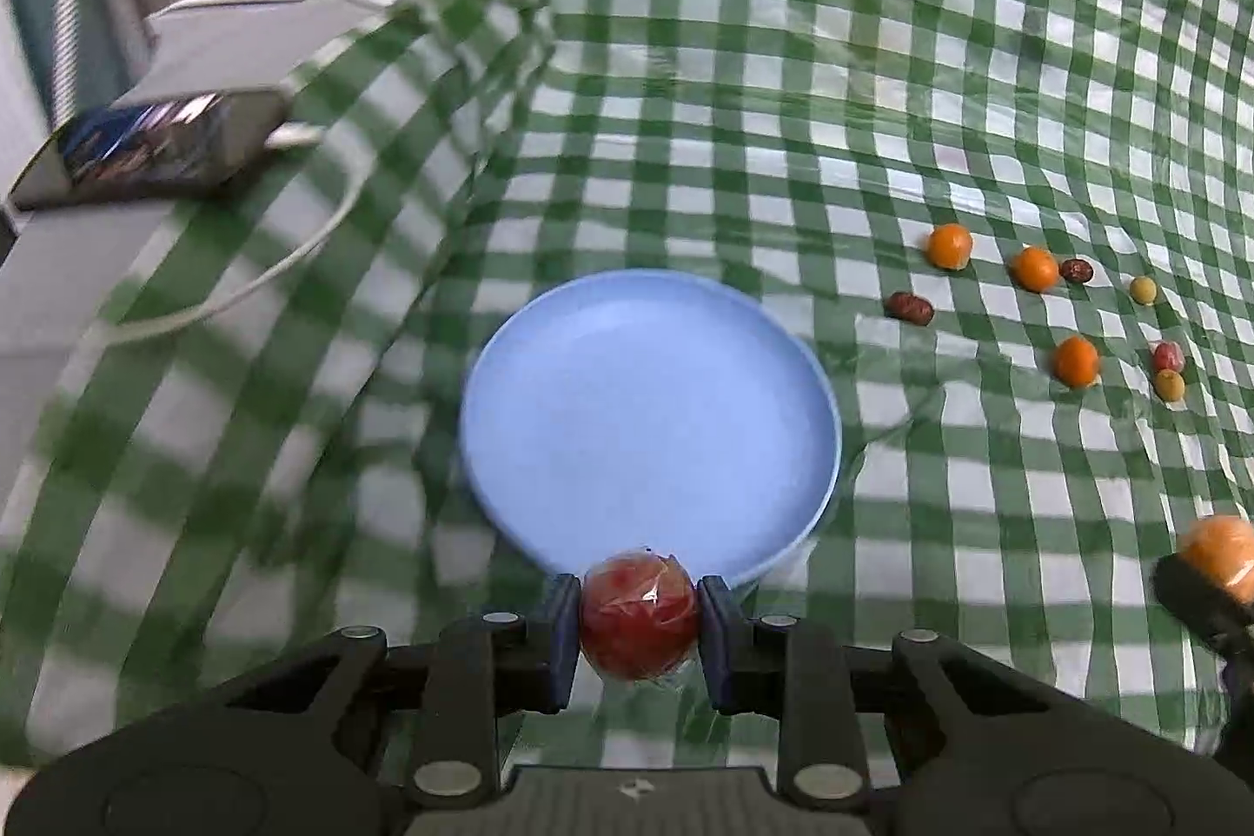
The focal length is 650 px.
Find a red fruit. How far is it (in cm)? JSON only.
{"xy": [638, 614], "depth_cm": 12.9}
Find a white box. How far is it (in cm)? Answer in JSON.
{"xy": [228, 36], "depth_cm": 28.3}
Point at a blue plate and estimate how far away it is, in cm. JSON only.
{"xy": [645, 410], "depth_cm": 35.7}
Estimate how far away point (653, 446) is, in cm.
34.6
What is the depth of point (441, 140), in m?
0.36
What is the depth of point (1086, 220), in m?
0.48
